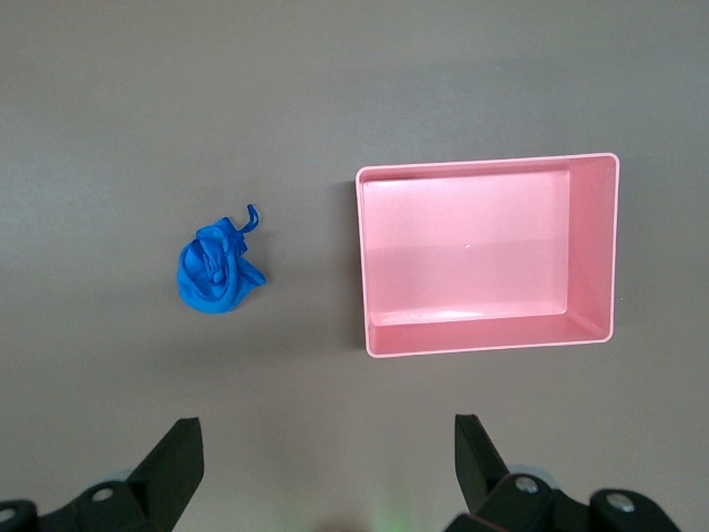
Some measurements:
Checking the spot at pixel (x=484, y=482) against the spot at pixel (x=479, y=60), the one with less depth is the spot at pixel (x=484, y=482).
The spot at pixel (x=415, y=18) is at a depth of 0.571 m.
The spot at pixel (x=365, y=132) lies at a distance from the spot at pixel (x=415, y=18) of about 0.163 m.
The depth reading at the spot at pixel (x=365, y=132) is 0.597 m.
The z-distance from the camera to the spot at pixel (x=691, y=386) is 0.666 m.
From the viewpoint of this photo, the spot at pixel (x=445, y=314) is 0.645 m away.
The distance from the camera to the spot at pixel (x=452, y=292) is 0.638 m.
